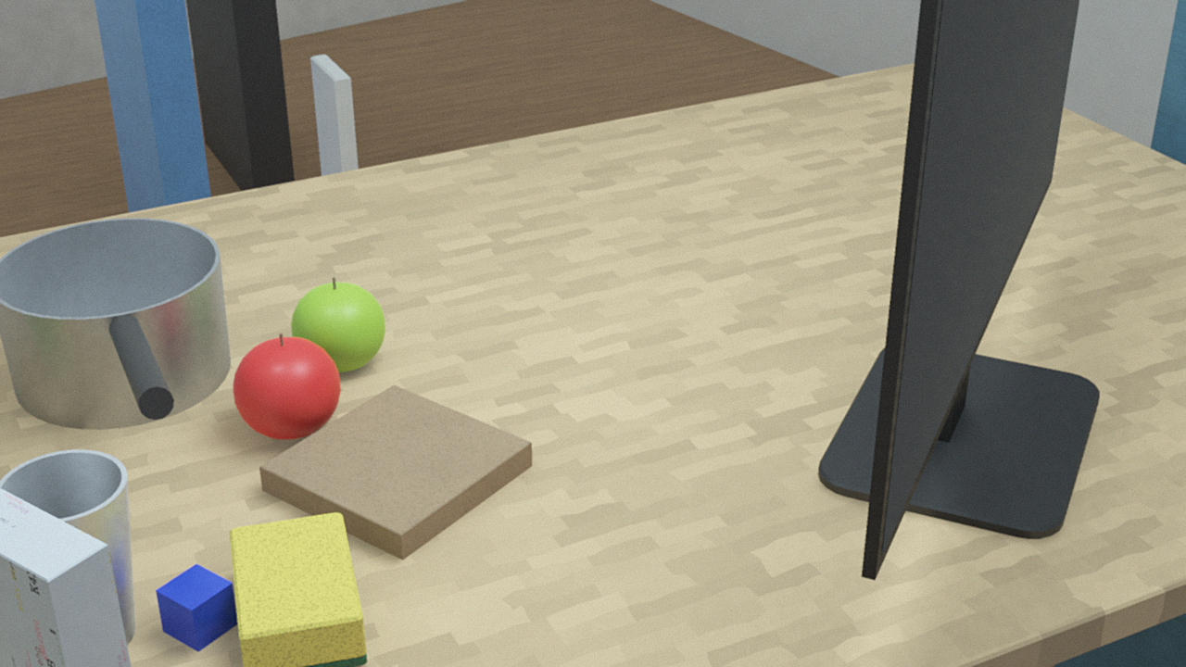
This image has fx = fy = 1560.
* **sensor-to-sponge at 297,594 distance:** 0.935 meters
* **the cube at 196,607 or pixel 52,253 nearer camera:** the cube at 196,607
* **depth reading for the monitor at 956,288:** 0.937 meters
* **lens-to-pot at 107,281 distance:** 1.279 meters
